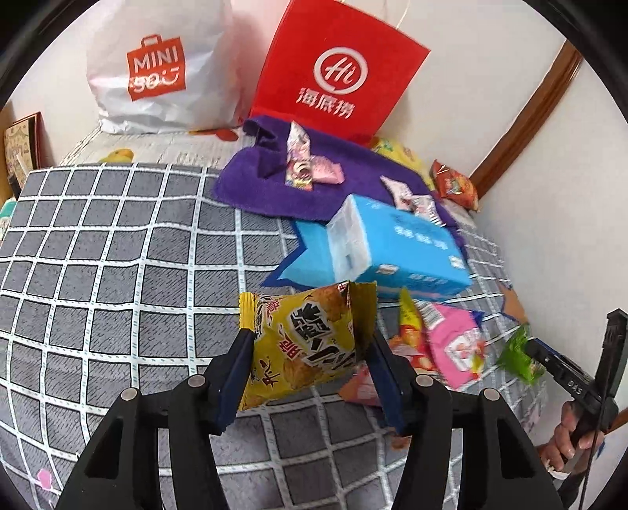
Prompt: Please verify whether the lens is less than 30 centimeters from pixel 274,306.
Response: yes

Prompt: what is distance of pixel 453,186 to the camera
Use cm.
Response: 52 centimeters

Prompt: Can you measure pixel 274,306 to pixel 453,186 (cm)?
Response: 62 centimeters

